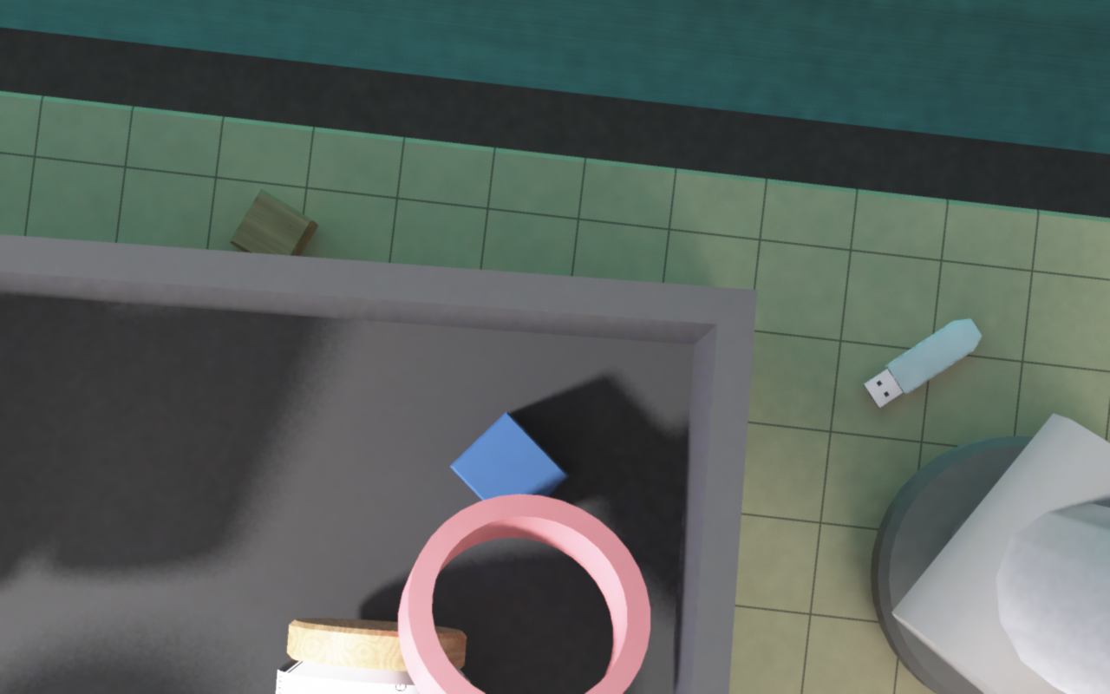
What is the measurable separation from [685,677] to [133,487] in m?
0.26

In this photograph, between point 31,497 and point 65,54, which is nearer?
point 31,497

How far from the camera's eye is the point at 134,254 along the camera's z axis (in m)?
1.03

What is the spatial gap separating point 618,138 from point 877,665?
0.72 metres

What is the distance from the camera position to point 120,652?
118.8 cm

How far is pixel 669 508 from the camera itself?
119.1 cm

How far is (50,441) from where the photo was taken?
1192mm

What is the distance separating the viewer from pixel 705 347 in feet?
3.61

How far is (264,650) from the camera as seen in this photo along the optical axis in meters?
1.19

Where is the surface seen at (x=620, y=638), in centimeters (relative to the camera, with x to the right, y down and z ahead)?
(2.5, 11.3, 112.1)

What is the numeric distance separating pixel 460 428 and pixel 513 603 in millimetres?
75

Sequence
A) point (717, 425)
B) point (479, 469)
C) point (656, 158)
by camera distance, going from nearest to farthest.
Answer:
point (717, 425), point (479, 469), point (656, 158)

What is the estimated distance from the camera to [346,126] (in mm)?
1852

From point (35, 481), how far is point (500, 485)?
195mm

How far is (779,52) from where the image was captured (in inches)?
62.47

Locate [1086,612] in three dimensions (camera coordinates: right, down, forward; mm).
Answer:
(164, 82, 900)

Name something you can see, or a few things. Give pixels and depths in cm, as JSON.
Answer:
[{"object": "cube", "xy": [273, 228], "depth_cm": 117.4}, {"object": "block", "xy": [508, 463], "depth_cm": 115.5}]

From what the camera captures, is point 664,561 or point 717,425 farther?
point 664,561
